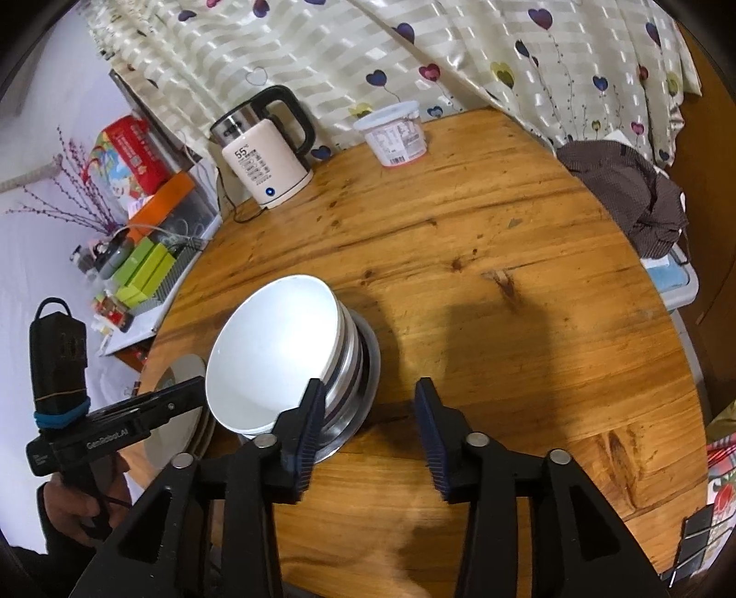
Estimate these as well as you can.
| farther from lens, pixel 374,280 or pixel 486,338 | pixel 374,280 |
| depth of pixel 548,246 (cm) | 21 |
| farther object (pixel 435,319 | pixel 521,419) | pixel 435,319 |
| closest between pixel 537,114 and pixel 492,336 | pixel 492,336 |
